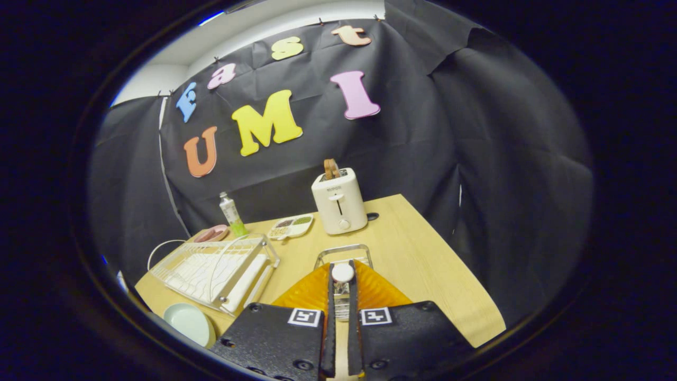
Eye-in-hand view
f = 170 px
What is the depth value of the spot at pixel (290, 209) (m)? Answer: 0.792
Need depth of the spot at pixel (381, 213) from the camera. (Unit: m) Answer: 0.536
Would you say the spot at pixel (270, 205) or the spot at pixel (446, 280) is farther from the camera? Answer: spot at pixel (270, 205)
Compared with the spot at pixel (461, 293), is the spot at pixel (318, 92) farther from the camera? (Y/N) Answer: Y
